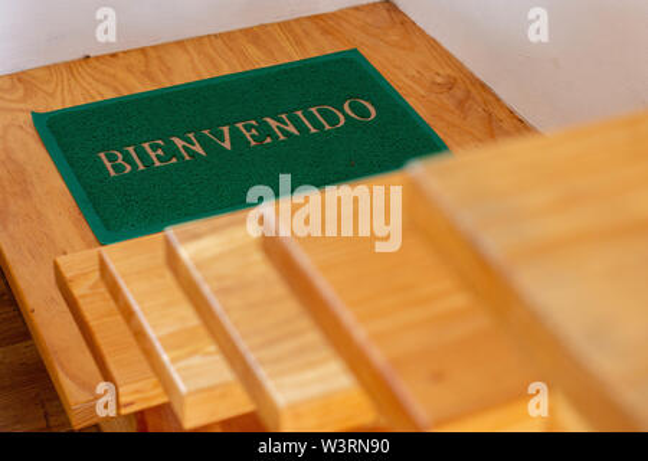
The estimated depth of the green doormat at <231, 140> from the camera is 238.4 centimeters.
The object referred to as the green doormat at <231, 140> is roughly 58.0 centimeters long.
